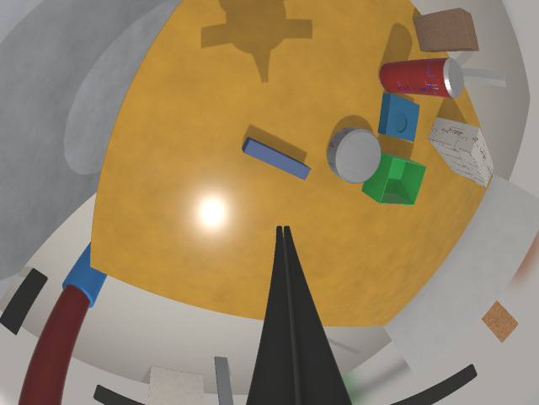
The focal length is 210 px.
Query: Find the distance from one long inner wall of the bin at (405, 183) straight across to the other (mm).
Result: 73
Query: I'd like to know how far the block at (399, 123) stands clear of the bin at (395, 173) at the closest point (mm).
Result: 30
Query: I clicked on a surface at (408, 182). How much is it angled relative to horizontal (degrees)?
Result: 90
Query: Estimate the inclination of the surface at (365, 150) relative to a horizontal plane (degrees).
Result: 0
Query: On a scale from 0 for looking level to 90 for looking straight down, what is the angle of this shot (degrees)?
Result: 62
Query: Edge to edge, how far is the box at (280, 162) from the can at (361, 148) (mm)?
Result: 37
